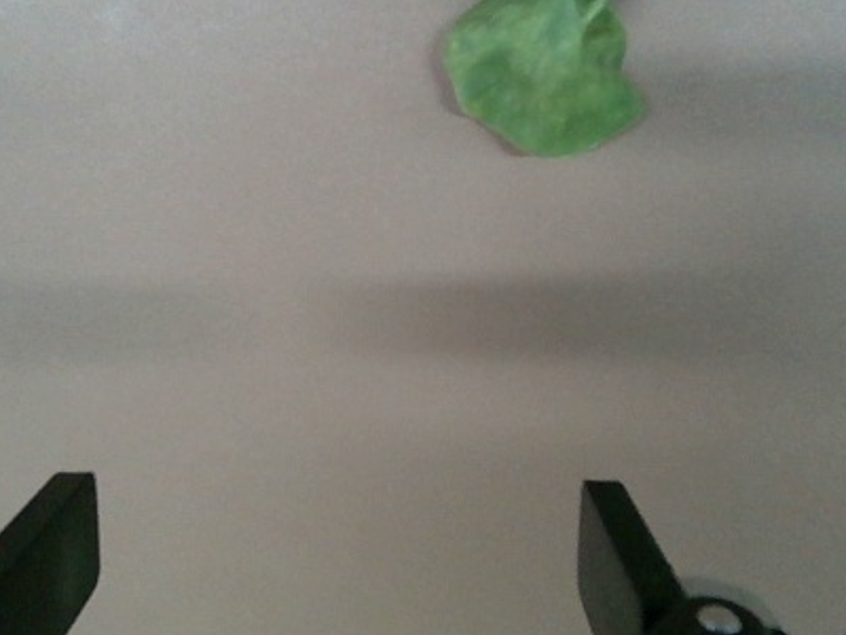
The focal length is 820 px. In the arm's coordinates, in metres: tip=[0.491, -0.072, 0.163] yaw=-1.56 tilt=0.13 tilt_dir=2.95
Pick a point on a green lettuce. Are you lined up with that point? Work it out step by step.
Green lettuce: pixel (538, 51)
Where the gripper would land: (376, 274)
Gap right in the image ≈ 0.057 m
Gap up in the image ≈ 0.087 m
Image right, in the arm's axes = (cos(yaw), sin(yaw)) = (cos(-1.56), sin(-1.56)) = (0.011, -1.000)
Image up, in the arm's axes = (-sin(yaw), cos(yaw)) = (1.000, 0.011)
Move = gap right · image right + gap up · image up = 0.057 · (0.011, -1.000) + 0.087 · (1.000, 0.011) = (0.088, -0.056) m
New position = tip + move = (0.491, -0.072) + (0.088, -0.056) = (0.579, -0.128) m
Length of the move = √(0.088² + (-0.056)²) = 0.104 m
Lined up (within 0.02 m)? 0.104 ≥ 0.02, so no
